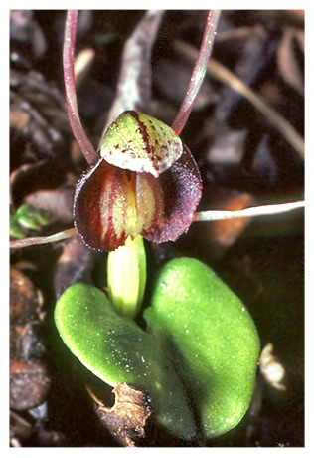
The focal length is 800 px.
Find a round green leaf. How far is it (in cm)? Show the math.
Pixel: (206, 342)
Opposite edges: (176, 260), (235, 425)
Size in pixels = sqrt((235 - 176)**2 + (425 - 260)**2) = 175 px
Actual size ~ 1.7 cm
Depth = focal length * actual size / size in pixels = 800 * 1.7 / 175 = 7.8 cm
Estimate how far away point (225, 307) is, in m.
0.079
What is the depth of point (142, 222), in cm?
7.7
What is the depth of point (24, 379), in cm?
8.4
